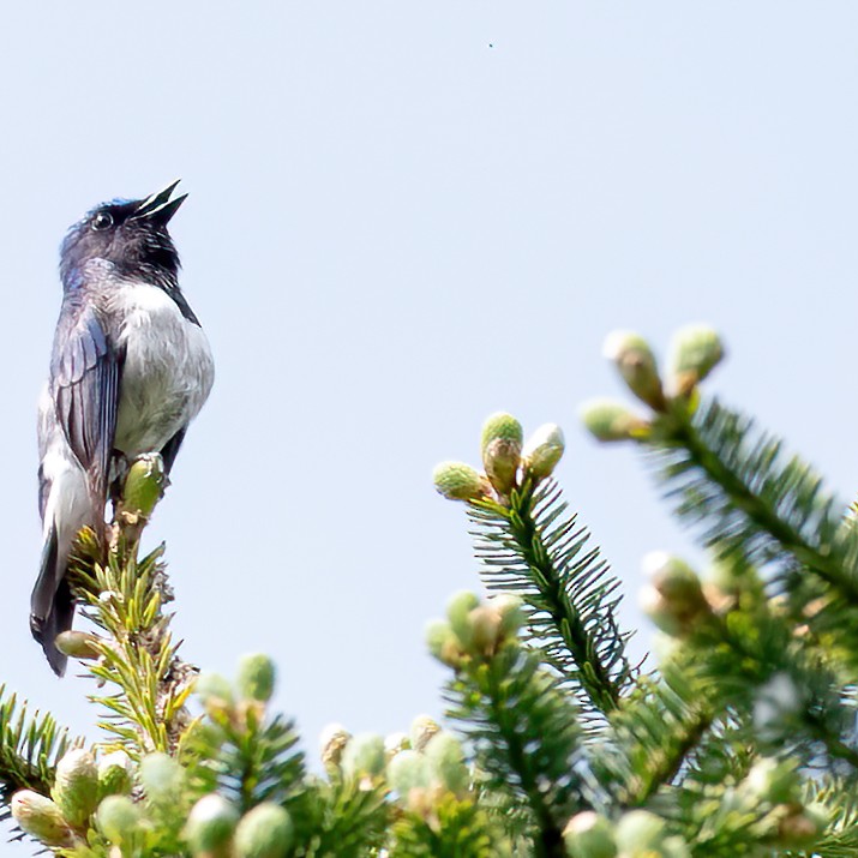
Give your best guess for how wide the bird at 111,382 is. I need it in centimeters.

Around 4.7cm across.

What size is the bird at 111,382 along its longest edge? I need it in centimeters.

It comes to about 15.0cm.

What's the camera's distance to the bird at 111,382? I need it in centimeters.

Around 65.1cm.

